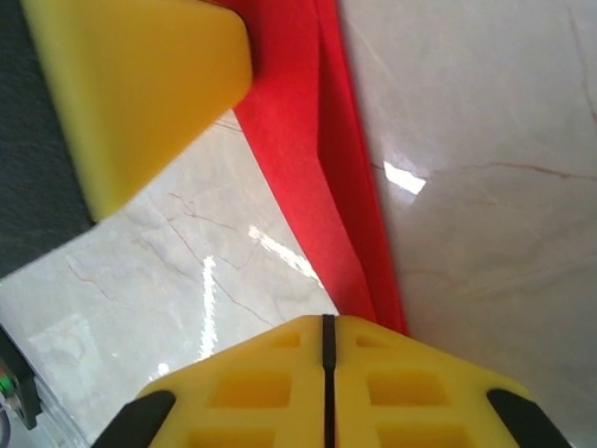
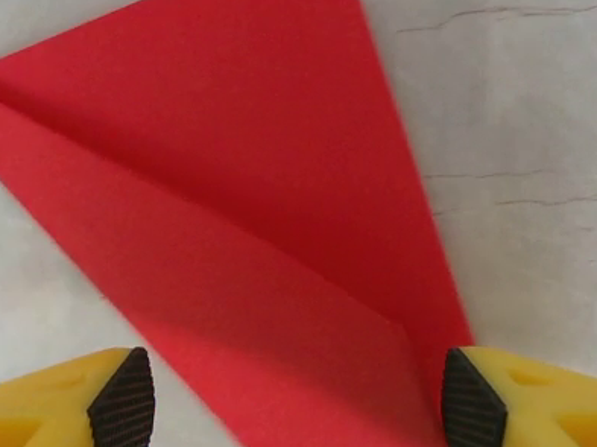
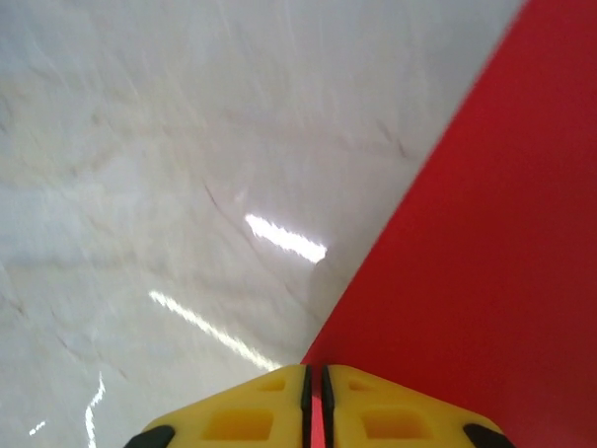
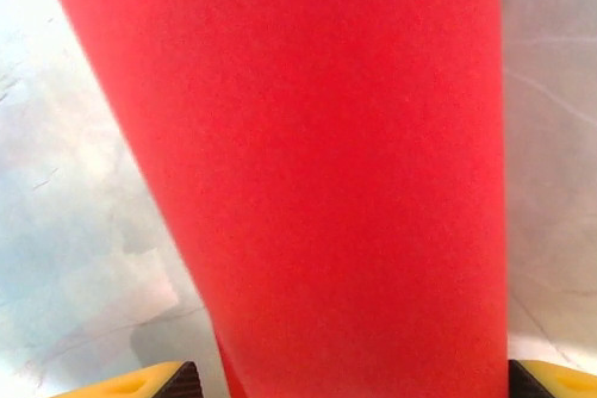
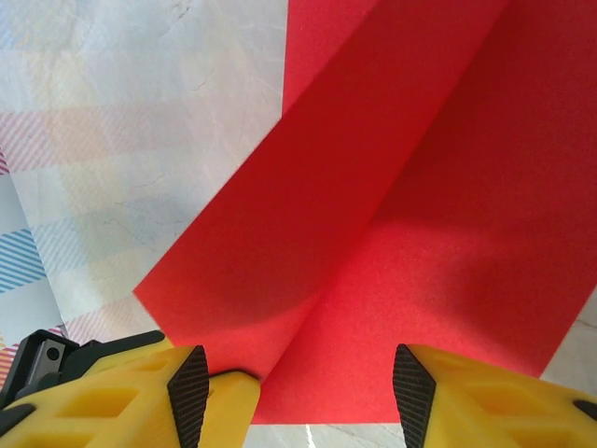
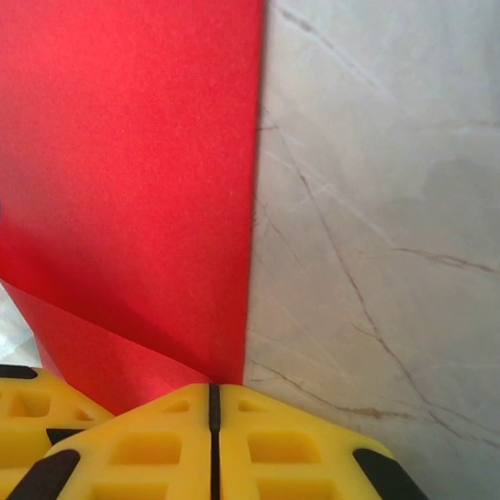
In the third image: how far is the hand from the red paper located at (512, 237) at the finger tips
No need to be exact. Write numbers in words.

Six centimetres.

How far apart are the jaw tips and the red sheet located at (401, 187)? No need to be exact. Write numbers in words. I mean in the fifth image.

Five centimetres.

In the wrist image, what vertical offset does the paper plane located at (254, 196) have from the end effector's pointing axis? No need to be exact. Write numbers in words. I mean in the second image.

Up: two centimetres.

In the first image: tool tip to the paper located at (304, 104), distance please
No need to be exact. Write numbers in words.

Five centimetres.

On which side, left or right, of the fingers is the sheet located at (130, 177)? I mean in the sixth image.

Left.

